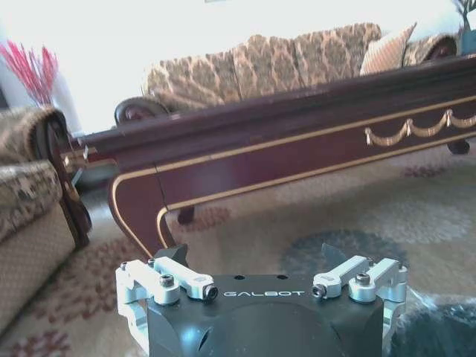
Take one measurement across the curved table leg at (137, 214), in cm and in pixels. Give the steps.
Real size ≈ 11.5 cm
Edges: (116, 221), (165, 206)
Apparent size = √((165 − 116)² + (221 − 206)²) = 51 px
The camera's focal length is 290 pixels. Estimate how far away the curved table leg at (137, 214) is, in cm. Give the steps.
Depth = focal length × real size / apparent size = 290 × 11.5 / 51 = 65.4 cm
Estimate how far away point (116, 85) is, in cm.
253.2
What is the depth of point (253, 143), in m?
0.66
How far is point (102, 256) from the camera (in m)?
1.24
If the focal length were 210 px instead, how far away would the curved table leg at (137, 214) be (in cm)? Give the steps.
Depth = focal length × real size / apparent size = 210 × 11.5 / 51 = 47.4 cm
